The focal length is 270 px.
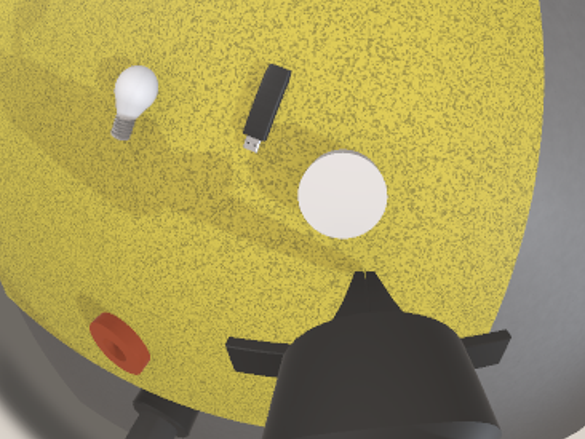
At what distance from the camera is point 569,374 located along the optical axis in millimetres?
1160

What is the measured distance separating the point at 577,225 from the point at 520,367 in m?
1.061

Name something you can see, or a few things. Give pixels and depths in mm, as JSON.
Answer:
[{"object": "cap", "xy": [342, 193], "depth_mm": 123}, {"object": "bulb", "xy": [133, 98], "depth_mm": 120}, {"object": "plug", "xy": [266, 106], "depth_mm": 125}]

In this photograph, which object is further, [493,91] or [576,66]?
[576,66]

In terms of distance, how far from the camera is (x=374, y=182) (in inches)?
4.67

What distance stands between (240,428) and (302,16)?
2650mm

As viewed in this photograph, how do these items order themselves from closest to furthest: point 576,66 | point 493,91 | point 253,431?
1. point 493,91
2. point 576,66
3. point 253,431

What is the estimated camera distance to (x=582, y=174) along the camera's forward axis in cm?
71.1

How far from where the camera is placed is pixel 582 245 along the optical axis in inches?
32.22

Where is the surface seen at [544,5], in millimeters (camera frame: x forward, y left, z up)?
(495, -1017, 879)

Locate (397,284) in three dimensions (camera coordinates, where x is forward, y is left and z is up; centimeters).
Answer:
(15.3, -6.2, -4.1)

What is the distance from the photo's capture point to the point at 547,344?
1.070 metres

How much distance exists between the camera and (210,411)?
260 mm

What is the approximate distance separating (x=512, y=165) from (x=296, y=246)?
134 millimetres

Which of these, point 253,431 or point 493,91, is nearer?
point 493,91

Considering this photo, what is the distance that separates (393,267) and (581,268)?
1.686 metres

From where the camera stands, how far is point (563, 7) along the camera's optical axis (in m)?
0.456

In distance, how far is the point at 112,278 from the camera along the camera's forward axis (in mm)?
206
